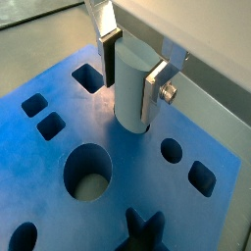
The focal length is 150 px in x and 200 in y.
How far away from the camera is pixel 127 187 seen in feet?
0.431

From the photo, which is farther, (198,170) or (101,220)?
(198,170)

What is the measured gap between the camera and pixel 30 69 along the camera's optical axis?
0.275 meters

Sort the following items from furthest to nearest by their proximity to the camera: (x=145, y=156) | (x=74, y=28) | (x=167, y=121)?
(x=74, y=28)
(x=167, y=121)
(x=145, y=156)

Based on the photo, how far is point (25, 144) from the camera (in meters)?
0.144

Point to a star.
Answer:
(145, 236)

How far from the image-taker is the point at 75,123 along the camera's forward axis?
6.32 inches

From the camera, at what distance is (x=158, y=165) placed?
0.472 ft

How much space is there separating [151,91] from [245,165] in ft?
0.607

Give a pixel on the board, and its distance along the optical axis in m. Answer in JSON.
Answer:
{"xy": [171, 201], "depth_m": 0.128}

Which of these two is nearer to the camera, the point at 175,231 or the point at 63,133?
the point at 175,231

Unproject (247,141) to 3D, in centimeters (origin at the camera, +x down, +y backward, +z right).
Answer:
(1.8, -22.8, 18.8)

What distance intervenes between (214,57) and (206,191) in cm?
11.7

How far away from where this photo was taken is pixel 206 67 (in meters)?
0.264

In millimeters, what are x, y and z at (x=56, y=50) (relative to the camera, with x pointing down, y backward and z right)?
(-114, -307, -134)

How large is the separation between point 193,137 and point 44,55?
11.33 inches

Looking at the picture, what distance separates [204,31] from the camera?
0.066 meters

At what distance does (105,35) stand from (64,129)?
8.0 centimetres

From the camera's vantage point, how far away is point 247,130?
238mm

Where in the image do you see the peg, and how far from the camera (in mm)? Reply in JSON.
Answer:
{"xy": [132, 89], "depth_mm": 124}
